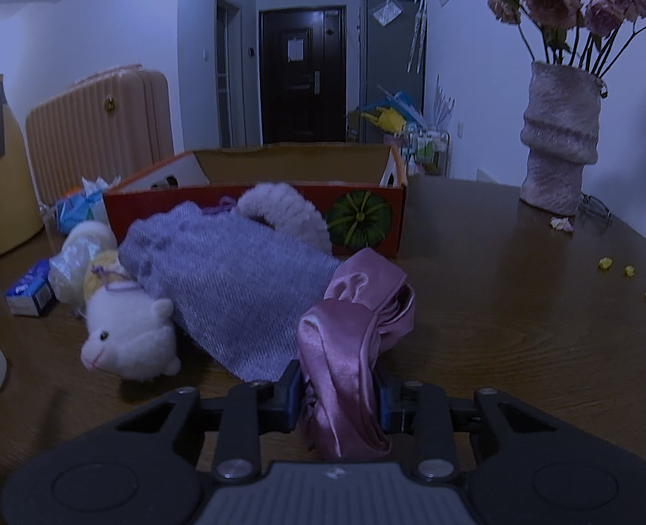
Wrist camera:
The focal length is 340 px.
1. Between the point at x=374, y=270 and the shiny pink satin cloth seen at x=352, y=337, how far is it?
Approx. 0.061m
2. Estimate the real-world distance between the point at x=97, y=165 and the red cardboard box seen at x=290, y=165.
Approx. 0.354m
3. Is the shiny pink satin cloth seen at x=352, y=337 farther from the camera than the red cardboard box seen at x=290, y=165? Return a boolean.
False
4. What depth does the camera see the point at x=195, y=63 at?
Approx. 2.532m
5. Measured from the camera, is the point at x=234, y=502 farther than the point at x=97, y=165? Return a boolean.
False
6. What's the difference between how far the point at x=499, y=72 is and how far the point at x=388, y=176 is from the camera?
Approx. 0.642m
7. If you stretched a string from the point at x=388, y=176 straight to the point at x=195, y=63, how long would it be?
Approx. 2.966m
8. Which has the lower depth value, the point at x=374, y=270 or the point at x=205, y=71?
The point at x=374, y=270
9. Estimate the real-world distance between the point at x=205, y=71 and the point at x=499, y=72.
Approx. 2.690m
